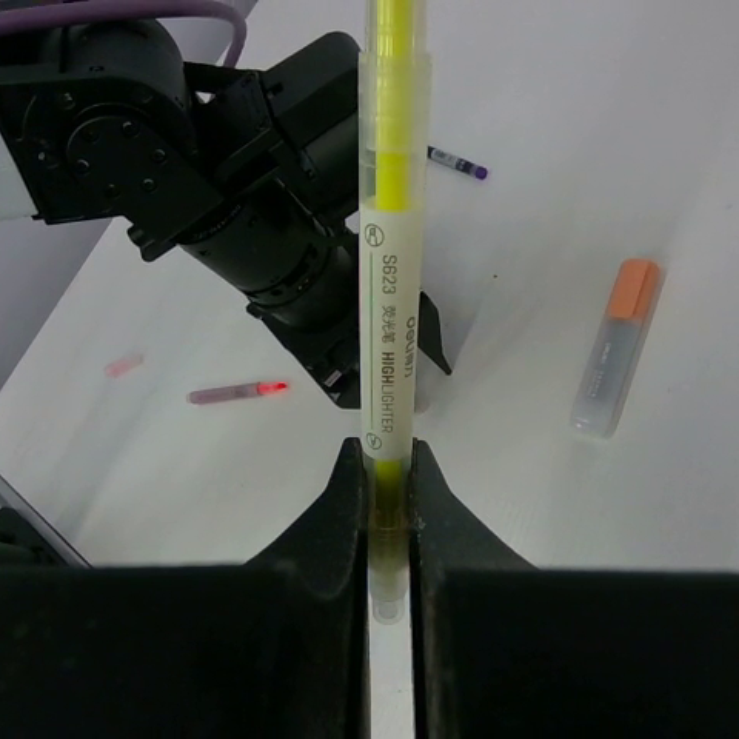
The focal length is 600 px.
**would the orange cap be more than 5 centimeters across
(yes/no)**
no

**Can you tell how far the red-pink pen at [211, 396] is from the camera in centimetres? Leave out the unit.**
52.5

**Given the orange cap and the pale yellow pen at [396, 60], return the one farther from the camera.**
orange cap

